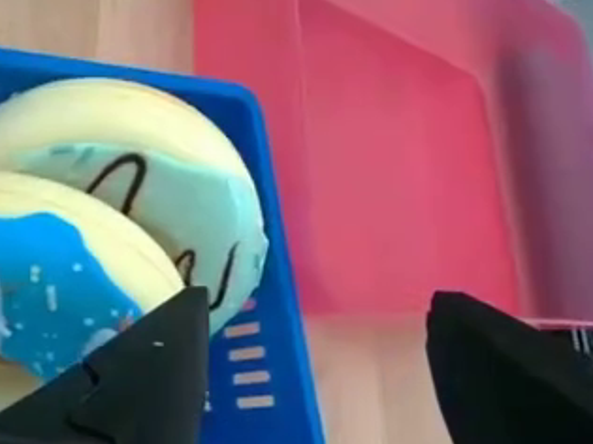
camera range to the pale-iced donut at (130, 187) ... 5 inches.
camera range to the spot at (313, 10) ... 12 inches.
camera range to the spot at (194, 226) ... 6 inches.
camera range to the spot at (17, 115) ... 5 inches.
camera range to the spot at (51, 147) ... 5 inches.
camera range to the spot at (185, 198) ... 5 inches.
